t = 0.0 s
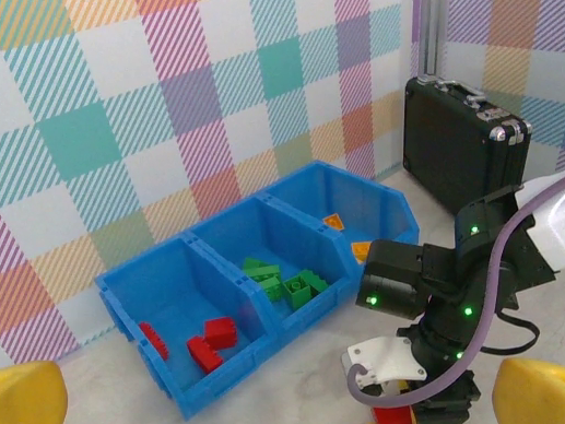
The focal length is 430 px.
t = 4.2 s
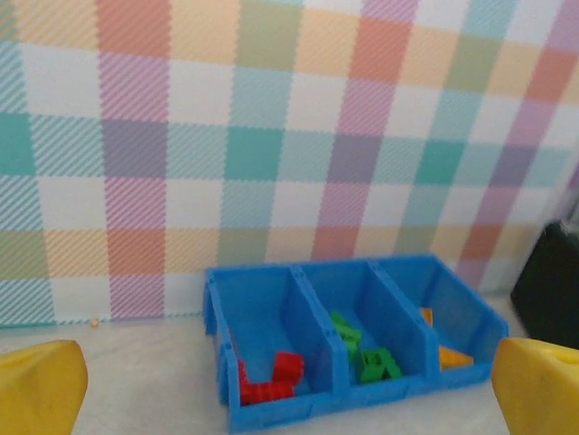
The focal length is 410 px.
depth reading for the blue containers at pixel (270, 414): 52.4 cm
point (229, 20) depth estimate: 53.2 cm
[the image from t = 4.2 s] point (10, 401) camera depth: 6.9 cm
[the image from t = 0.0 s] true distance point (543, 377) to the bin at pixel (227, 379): 50.4 cm
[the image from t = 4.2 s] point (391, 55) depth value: 62.1 cm
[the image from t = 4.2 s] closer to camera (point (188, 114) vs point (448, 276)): point (188, 114)
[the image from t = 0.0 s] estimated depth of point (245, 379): 57.8 cm
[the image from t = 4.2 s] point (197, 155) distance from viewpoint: 61.0 cm
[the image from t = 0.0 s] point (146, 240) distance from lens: 69.9 cm
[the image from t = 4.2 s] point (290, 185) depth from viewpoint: 68.1 cm
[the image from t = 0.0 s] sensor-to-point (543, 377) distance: 7.9 cm
